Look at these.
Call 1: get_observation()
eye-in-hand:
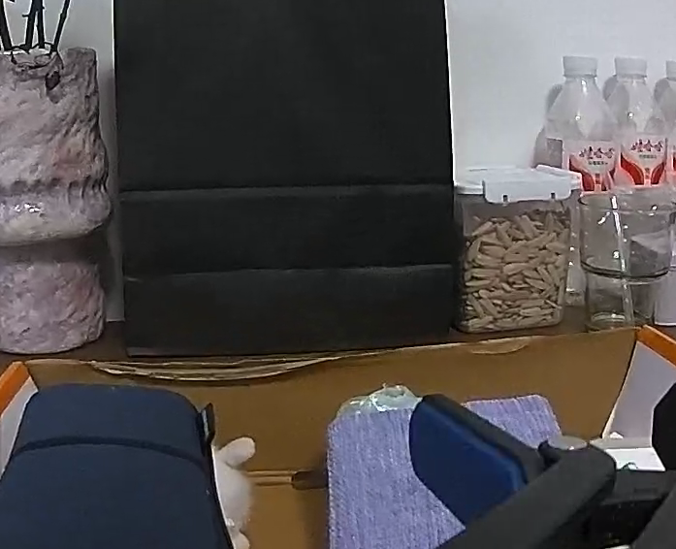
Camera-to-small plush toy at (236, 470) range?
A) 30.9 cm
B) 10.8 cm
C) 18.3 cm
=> A)
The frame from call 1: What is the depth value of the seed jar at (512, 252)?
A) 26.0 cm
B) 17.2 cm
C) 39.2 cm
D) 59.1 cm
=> D)
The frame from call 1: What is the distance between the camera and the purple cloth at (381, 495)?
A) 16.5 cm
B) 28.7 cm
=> B)
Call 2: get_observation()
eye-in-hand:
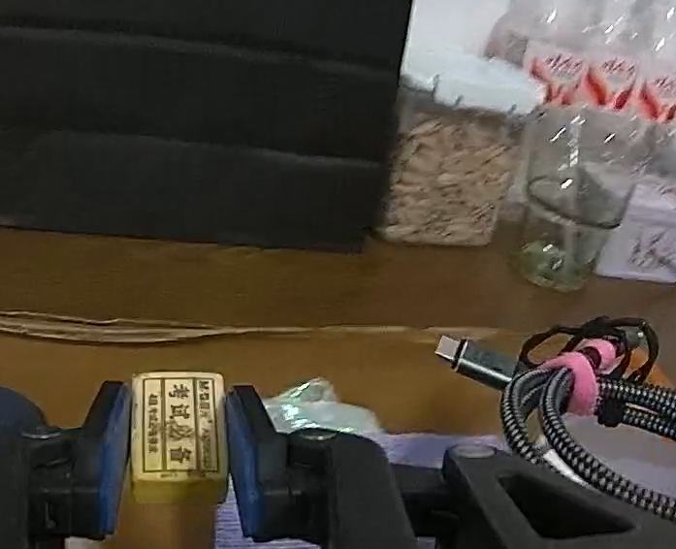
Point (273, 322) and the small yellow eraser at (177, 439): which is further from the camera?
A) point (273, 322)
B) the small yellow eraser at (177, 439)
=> A)
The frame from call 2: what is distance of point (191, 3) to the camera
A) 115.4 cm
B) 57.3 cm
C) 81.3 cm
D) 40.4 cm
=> D)
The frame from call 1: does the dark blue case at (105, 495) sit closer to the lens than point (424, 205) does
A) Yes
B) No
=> A)
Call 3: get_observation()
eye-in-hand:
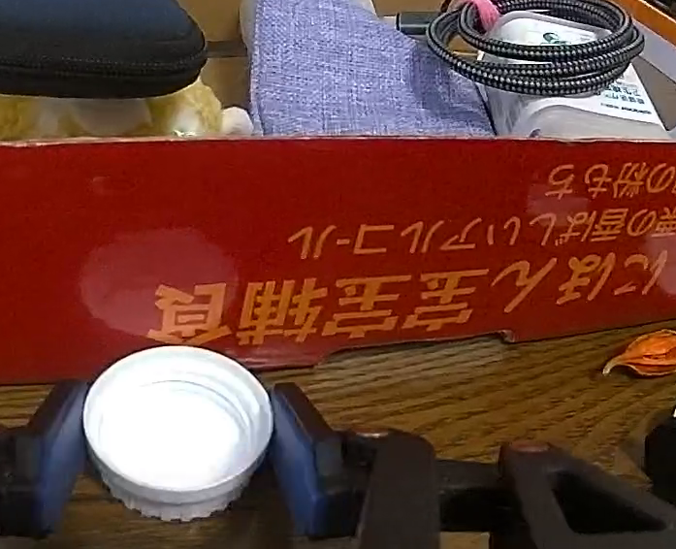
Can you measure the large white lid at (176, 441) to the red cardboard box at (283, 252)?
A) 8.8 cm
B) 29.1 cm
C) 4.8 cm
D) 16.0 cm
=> C)
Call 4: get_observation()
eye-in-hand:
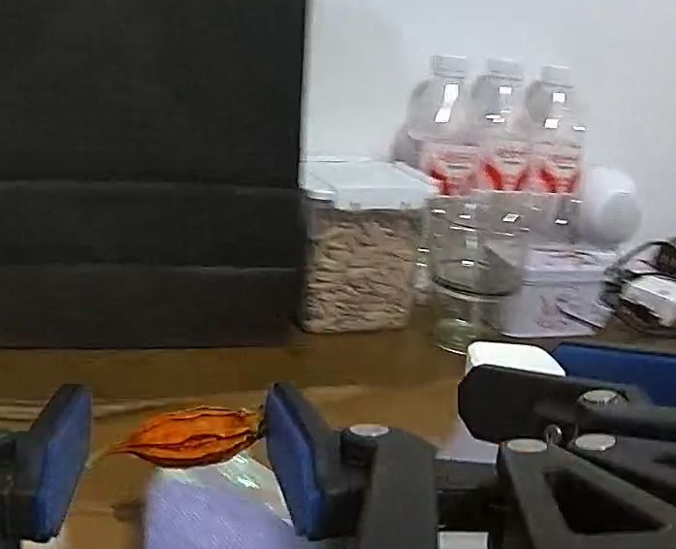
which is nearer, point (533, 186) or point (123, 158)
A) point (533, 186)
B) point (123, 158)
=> B)
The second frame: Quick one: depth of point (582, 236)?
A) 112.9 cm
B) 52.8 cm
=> B)
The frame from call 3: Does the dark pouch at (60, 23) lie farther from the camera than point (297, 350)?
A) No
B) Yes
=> A)
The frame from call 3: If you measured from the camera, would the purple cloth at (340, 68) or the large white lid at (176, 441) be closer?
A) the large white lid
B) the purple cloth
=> A)
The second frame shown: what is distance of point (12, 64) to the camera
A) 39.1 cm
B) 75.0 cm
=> A)
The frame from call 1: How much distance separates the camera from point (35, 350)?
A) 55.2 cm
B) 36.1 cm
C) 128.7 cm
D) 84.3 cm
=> A)
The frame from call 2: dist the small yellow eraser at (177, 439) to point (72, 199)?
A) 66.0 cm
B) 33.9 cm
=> B)
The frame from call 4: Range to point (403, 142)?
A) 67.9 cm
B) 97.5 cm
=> A)
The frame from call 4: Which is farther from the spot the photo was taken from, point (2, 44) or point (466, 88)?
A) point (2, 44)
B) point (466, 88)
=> B)
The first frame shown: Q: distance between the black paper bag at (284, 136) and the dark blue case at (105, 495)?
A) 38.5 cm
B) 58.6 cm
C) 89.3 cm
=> A)
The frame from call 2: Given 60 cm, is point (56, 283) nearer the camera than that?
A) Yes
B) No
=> A)
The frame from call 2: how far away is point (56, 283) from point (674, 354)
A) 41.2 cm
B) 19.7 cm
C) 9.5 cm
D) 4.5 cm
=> A)
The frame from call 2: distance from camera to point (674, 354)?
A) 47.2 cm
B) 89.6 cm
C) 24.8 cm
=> A)
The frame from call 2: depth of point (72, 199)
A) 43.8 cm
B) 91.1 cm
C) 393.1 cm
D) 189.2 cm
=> A)
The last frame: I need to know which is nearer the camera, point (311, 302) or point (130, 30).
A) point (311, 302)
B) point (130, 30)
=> B)
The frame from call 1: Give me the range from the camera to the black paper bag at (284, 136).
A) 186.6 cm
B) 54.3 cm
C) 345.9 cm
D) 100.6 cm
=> B)
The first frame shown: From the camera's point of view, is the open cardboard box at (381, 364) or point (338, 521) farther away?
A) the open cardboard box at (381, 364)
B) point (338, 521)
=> A)
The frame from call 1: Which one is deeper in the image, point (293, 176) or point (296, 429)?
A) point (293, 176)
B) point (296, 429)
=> A)
